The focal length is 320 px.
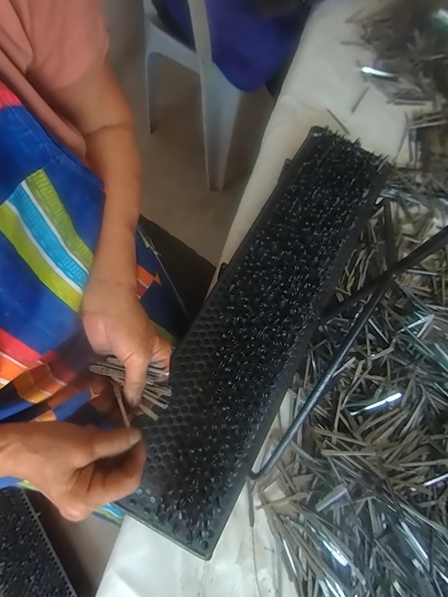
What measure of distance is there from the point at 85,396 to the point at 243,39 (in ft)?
3.049

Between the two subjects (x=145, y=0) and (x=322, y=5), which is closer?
(x=322, y=5)

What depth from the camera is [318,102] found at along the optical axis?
66.0 centimetres

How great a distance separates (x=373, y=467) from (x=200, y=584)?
0.251 metres

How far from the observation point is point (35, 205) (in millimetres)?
237

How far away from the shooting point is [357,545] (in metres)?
0.378

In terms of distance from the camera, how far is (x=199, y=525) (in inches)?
12.84

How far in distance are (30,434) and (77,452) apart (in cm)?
4.4

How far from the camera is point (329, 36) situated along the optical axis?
28.03 inches

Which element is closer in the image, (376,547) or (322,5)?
(376,547)

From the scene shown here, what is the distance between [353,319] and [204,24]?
70.7 cm

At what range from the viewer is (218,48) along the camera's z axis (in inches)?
34.40

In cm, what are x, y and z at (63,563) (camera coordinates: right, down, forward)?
(-38.7, 63.8, 73.8)

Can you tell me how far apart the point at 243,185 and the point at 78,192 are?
0.939 m

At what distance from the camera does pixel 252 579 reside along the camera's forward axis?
37.3 cm

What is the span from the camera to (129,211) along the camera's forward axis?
0.339 metres

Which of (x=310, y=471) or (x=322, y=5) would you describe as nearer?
(x=310, y=471)

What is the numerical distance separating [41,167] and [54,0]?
0.108 meters

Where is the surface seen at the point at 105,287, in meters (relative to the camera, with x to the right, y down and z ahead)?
(-0.117, -0.010, 0.309)

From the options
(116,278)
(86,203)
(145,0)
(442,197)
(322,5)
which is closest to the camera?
(86,203)

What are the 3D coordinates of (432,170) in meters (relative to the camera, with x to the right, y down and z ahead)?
(0.388, -0.237, 0.608)

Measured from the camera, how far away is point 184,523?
32.4 cm

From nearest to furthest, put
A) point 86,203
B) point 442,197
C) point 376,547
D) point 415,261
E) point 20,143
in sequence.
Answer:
point 20,143
point 415,261
point 86,203
point 376,547
point 442,197
